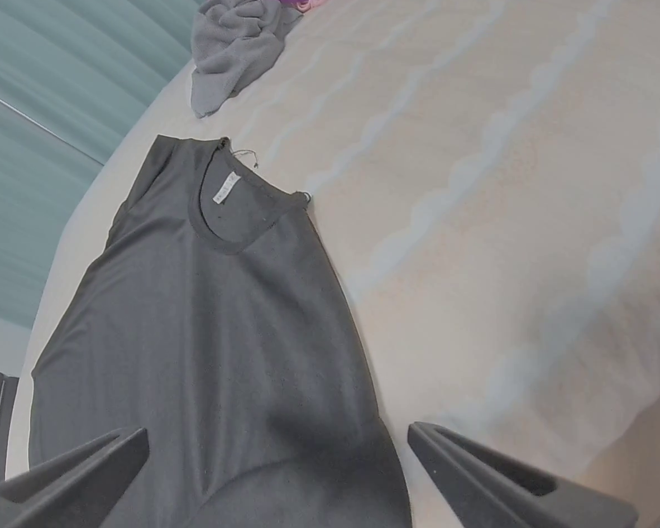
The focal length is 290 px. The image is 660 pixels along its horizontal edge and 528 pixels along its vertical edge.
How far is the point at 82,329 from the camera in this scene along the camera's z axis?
0.310 m

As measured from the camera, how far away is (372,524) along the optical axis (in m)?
0.085

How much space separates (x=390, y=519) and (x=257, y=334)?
4.32 inches

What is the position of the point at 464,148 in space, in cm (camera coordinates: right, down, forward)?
(7.3, -6.1, 14.7)

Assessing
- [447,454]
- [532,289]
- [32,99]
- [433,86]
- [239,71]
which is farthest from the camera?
[32,99]

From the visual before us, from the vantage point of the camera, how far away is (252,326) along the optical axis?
0.157m

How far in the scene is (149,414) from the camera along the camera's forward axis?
0.168 m

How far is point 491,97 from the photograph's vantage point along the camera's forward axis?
0.495 feet

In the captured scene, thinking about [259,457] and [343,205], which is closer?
[259,457]

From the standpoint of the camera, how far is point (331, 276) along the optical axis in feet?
0.488

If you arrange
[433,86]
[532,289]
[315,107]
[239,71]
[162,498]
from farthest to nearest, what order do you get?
[239,71] → [315,107] → [433,86] → [162,498] → [532,289]

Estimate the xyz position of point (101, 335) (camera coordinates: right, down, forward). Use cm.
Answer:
(-26.6, 8.3, 26.6)

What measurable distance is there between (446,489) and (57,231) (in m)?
2.164

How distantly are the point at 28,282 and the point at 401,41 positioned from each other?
253.1cm

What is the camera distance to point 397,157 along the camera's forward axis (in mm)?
168

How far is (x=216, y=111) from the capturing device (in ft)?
1.228

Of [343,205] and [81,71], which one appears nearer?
[343,205]

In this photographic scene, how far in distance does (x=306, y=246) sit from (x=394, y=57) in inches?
7.24

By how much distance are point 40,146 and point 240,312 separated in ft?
6.009

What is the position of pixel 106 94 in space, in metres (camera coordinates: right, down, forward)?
(-1.086, -0.909, 1.085)

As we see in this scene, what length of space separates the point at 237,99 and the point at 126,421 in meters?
0.399

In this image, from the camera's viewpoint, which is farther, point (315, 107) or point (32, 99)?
point (32, 99)

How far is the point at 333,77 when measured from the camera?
0.817ft
